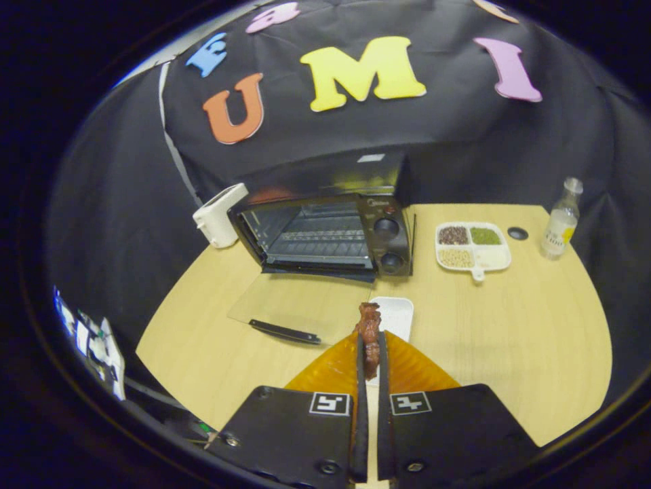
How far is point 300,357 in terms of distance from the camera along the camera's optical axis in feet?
1.049

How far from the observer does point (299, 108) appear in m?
0.578

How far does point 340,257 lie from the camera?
426mm

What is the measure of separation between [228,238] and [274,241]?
274 millimetres

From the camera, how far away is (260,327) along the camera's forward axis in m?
0.353

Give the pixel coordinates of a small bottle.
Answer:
(560, 221)

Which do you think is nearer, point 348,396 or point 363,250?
point 348,396

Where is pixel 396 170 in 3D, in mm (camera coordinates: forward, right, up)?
(333, 113, 143)

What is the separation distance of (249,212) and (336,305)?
0.260 m

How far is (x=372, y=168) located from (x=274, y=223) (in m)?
0.274

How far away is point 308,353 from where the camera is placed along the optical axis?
0.323 m

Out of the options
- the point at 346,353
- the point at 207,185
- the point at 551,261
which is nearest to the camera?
the point at 346,353

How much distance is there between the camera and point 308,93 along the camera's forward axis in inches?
21.01

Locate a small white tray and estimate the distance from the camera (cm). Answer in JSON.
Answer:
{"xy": [395, 316], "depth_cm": 31.1}

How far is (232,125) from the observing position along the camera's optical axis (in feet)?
2.195

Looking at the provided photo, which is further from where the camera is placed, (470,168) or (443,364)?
(470,168)

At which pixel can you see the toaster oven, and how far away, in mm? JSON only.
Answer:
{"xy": [329, 231], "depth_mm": 523}

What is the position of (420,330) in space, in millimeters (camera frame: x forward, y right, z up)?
(292, 141, -155)

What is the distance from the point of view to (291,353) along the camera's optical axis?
0.331 metres

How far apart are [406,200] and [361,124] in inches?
16.06

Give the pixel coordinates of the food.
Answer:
(369, 336)

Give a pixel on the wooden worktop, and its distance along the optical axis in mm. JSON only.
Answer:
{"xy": [516, 327], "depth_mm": 219}
